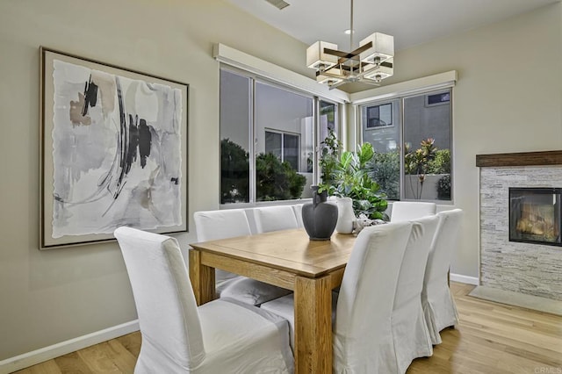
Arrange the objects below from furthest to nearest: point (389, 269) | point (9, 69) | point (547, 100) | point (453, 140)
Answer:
point (453, 140), point (547, 100), point (9, 69), point (389, 269)

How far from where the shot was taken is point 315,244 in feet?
7.36

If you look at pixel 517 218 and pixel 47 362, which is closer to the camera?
pixel 47 362

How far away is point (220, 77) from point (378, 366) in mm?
2959

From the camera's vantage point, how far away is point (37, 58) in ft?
7.19

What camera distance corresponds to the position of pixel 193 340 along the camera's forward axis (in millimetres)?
1364

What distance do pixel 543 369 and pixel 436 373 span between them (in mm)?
693

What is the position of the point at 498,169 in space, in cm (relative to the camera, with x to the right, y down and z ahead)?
(242, -19, 367)

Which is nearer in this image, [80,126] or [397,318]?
[397,318]

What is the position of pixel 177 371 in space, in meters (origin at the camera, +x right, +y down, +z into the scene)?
(-0.44, 0.79, 1.41)

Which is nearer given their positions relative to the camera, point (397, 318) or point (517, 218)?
point (397, 318)

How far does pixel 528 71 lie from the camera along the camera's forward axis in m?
3.57

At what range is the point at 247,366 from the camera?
152cm

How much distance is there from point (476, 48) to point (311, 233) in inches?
129

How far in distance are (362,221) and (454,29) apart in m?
2.92

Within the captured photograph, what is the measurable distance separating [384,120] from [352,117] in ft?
1.71

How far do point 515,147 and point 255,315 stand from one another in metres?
3.49

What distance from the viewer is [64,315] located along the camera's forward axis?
2.32m

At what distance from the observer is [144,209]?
2719 millimetres

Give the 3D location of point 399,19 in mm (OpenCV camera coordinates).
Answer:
(1340, -1897, 3732)

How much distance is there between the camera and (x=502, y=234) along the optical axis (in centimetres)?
366

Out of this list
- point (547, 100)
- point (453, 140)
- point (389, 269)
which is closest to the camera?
point (389, 269)

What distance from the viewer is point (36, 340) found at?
219 cm
